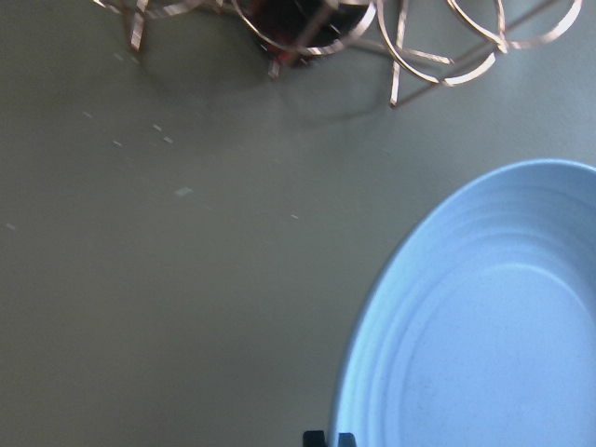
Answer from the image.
- Judge whether the spot at pixel (343, 80) lies more than 0.7 m away from the camera. Yes or no?
- No
- Judge whether the spot at pixel (59, 318) lies more than 0.6 m away from the camera. Yes or no?
- No
- Judge whether the spot at pixel (566, 47) lies more than 0.64 m away from the camera. Yes or no?
- No
- Judge whether the spot at pixel (452, 16) lies more than 0.5 m away from the camera. Yes or no?
- No
- Judge whether the spot at pixel (331, 150) lies more than 0.5 m away from the camera. Yes or no?
- No
- Judge whether the spot at pixel (180, 326) lies more than 0.55 m away from the camera. Yes or no?
- No
- Tell me if the spot at pixel (410, 41) is nearer to the camera than 0.2 m. Yes or no?
- No
